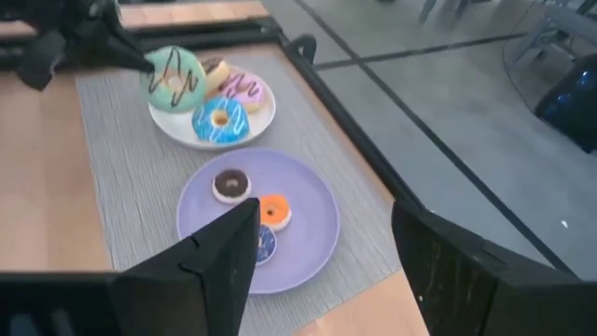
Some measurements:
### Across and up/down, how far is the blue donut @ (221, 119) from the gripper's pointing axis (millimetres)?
123 millimetres to the left, then 33 millimetres down

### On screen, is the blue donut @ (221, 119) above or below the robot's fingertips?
above

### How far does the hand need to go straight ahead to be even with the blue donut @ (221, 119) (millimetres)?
348 millimetres

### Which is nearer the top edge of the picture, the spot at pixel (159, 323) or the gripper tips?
the gripper tips

